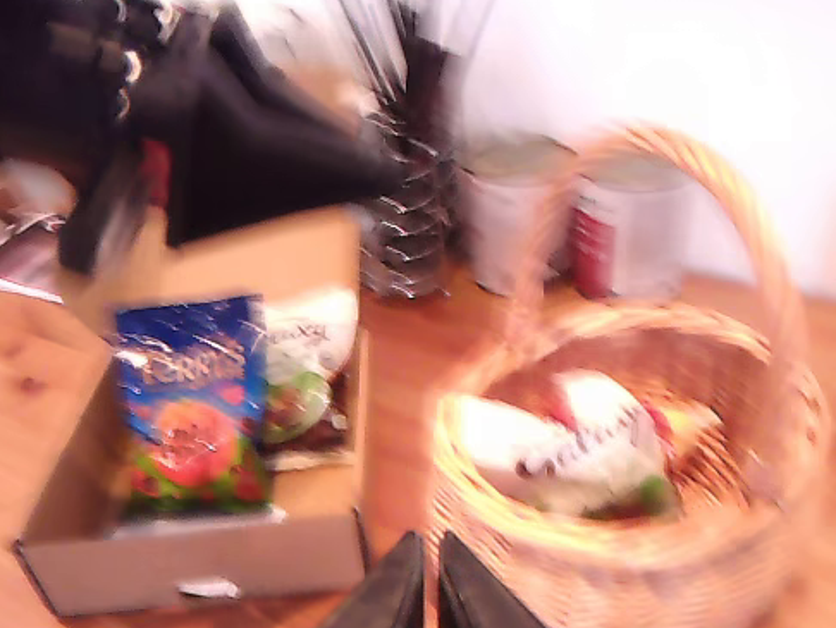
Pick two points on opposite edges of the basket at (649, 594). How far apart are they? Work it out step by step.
Physical size ~ 17.9 cm
Edges: (503, 330), (817, 494)
Size in the image = sqrt((817 - 503)**2 + (494 - 330)**2) = 354 px
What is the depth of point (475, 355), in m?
0.678
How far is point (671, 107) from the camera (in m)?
0.659
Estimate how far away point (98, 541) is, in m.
0.436
